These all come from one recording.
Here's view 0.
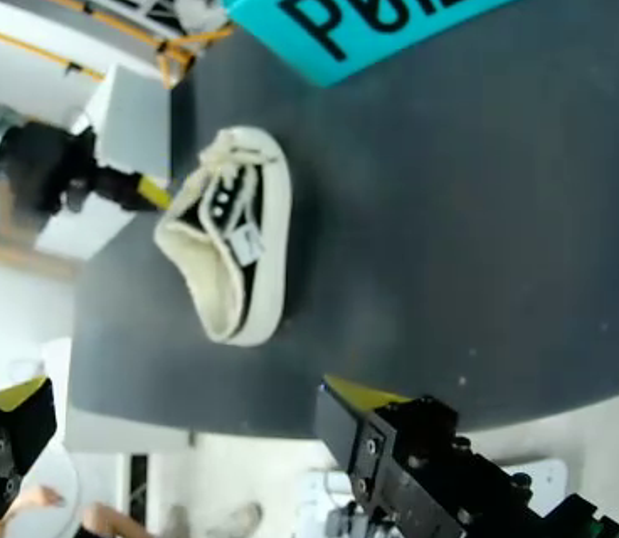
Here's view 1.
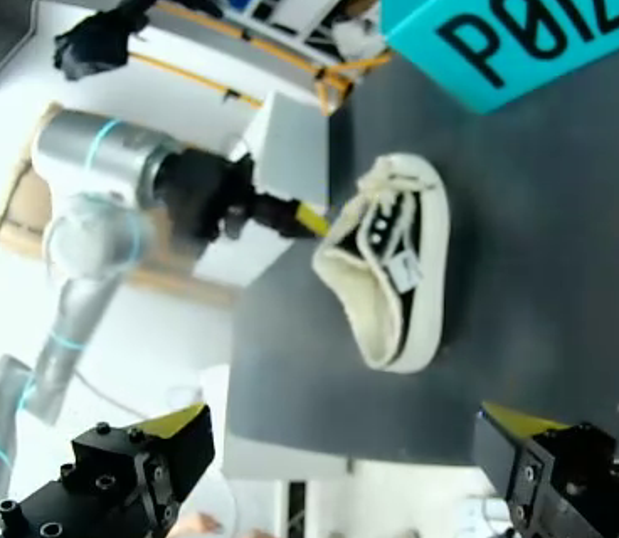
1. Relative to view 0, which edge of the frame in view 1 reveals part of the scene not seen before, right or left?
left
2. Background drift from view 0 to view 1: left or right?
right
